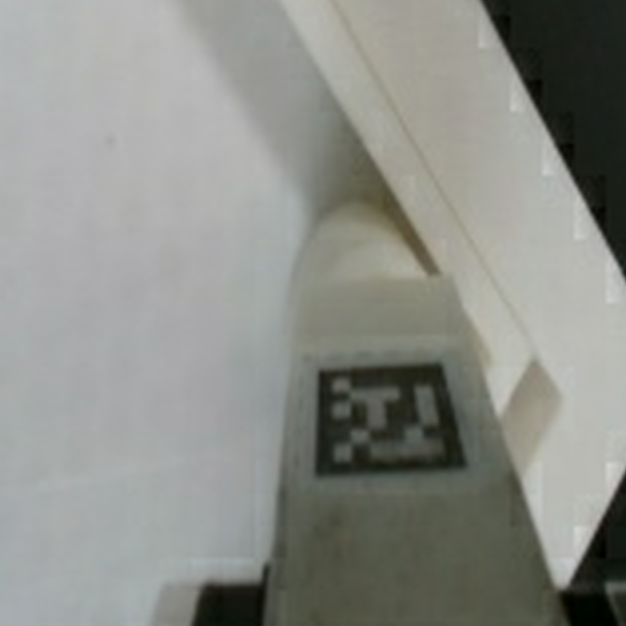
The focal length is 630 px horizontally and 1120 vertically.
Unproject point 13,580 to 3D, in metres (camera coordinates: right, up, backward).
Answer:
(-0.072, -0.036, -0.158)

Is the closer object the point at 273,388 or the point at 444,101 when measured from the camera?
the point at 444,101

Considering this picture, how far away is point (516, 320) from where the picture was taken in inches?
5.29

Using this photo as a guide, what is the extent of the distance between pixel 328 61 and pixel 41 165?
0.068 meters

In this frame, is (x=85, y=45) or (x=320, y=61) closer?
(x=320, y=61)

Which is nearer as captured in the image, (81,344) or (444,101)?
(444,101)

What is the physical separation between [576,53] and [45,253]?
0.130 metres

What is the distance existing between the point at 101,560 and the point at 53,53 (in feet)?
0.225

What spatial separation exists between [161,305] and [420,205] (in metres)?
0.064

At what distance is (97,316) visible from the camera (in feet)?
0.494

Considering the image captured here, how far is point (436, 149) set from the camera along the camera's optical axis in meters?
0.126

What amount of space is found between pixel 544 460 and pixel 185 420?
0.278ft

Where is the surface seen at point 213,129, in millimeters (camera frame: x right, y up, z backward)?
(-23, 24, -147)

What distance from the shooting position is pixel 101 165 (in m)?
0.146

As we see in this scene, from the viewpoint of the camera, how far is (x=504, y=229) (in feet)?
0.427

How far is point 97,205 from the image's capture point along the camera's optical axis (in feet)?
0.482

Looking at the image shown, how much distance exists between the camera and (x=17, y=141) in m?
0.143

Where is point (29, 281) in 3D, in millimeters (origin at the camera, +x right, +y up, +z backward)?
(-64, 4, -148)

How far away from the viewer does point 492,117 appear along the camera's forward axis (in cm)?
12.6

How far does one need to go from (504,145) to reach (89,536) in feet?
0.362

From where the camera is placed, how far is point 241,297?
153 mm
